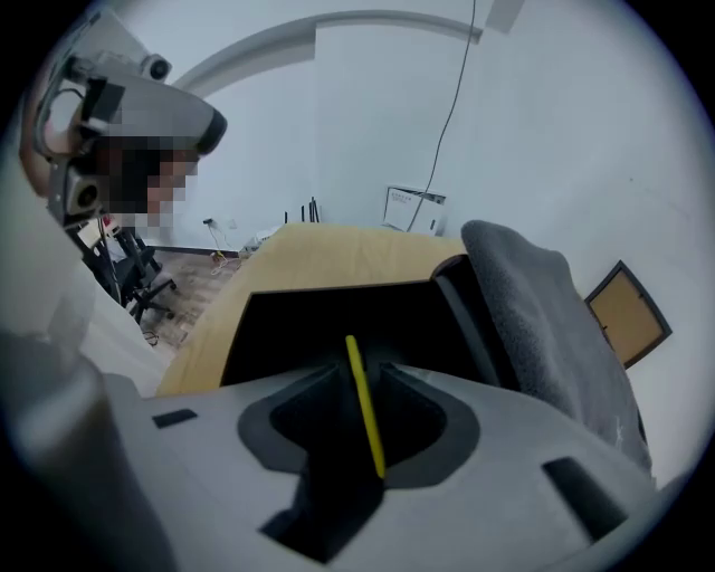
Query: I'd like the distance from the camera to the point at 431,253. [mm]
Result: 239 mm
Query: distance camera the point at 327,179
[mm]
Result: 749 mm
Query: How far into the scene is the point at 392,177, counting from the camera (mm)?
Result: 699 mm
